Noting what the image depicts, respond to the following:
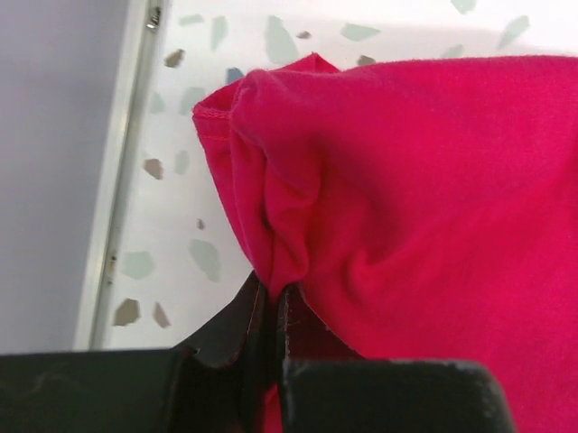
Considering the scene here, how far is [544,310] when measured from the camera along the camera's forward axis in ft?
0.46

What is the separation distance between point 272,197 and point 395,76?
60 millimetres

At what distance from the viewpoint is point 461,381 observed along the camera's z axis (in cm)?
3.2

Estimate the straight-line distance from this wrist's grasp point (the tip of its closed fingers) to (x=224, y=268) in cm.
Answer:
3.4

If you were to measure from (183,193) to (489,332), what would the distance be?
0.484ft

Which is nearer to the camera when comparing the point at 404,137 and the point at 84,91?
the point at 404,137

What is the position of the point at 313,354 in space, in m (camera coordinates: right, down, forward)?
(0.002, 0.013, 0.034)

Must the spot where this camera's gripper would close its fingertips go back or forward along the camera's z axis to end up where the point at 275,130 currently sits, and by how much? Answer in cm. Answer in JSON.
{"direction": "back", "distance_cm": 2.9}

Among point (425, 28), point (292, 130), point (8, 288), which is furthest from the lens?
point (8, 288)

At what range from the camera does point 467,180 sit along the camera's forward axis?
127 millimetres

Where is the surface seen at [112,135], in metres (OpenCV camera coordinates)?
(-0.092, -0.042, 0.176)

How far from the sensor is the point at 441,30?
5.59 inches

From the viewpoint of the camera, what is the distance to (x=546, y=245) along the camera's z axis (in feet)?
0.46

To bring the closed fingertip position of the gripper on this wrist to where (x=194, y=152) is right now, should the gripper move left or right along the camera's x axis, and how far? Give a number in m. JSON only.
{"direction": "left", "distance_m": 0.039}

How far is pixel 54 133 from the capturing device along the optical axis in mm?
167

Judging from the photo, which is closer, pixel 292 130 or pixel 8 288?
pixel 292 130

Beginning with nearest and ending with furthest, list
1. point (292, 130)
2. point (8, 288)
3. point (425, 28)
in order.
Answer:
1. point (292, 130)
2. point (425, 28)
3. point (8, 288)

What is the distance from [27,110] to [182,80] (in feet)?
0.22

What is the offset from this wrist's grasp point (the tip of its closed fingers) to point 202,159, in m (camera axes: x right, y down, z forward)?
(-0.035, -0.052, 0.016)

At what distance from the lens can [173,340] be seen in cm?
18.0

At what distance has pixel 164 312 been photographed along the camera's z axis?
178 millimetres

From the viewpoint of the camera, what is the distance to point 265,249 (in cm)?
12.9

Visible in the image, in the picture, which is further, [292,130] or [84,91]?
[84,91]

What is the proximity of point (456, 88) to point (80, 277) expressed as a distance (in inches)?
8.04

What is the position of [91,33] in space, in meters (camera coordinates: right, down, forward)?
(-0.097, -0.089, 0.167)

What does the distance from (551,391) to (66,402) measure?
17.8cm

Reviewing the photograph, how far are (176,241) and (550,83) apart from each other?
168 millimetres
